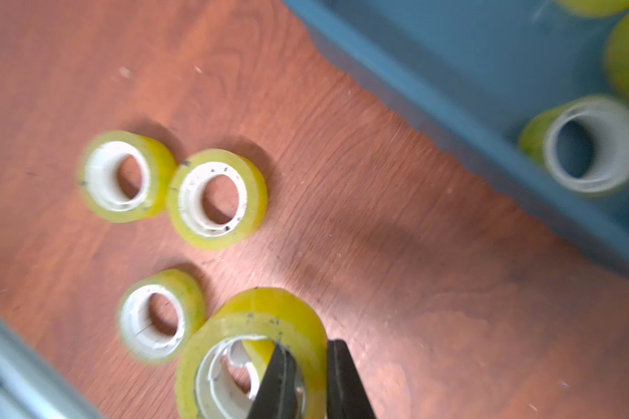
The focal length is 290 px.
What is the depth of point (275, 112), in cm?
15.5
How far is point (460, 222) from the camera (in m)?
0.145
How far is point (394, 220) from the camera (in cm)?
14.9
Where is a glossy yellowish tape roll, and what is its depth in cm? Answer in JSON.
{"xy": [210, 235], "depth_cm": 14.5}
